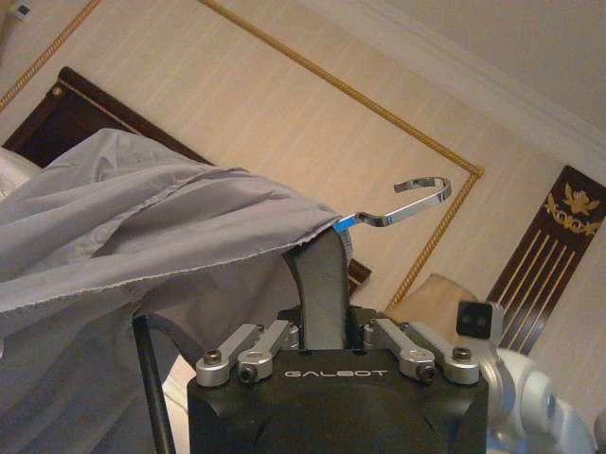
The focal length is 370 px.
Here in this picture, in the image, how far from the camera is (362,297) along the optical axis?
6.146 feet

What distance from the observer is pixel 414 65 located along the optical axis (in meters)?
2.119

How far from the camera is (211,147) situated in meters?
2.019

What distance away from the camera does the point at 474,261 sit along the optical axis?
192.0cm

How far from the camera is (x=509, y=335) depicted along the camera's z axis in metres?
1.821

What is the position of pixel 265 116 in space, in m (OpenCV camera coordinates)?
(-0.212, -0.634, 2.054)

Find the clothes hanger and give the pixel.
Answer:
[379, 219]

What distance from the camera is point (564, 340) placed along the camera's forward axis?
6.080 ft

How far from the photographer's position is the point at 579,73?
1816 mm

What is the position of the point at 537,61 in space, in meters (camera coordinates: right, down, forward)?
(1.185, -0.870, 1.882)

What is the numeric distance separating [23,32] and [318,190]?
6.352 ft

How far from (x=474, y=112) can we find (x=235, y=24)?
1.458 metres

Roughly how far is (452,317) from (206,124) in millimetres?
1562

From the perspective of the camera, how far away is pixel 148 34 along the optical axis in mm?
2141

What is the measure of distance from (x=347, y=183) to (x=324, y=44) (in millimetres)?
840
